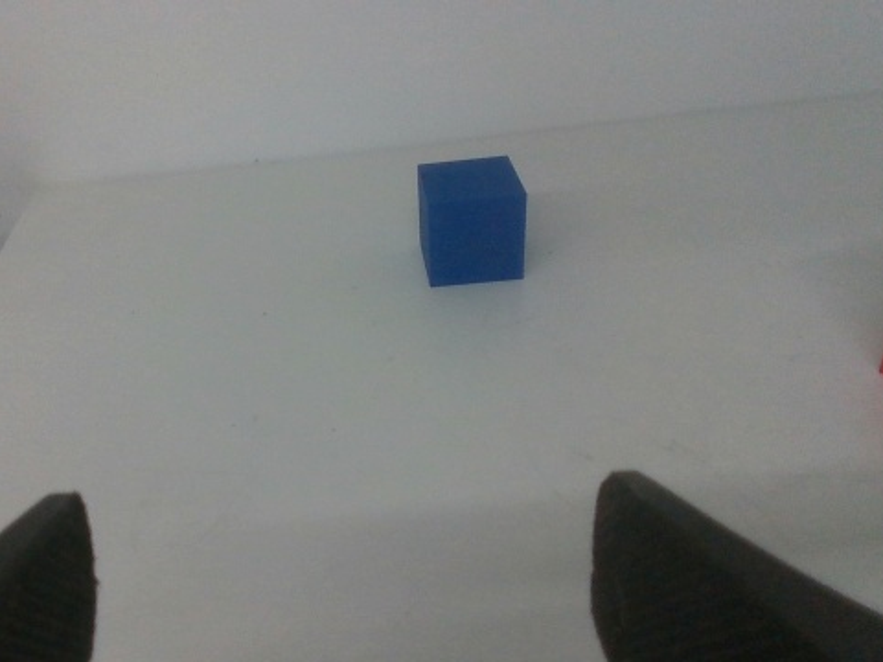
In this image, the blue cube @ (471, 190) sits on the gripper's right.
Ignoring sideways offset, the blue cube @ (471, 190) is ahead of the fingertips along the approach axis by 32.2 cm.
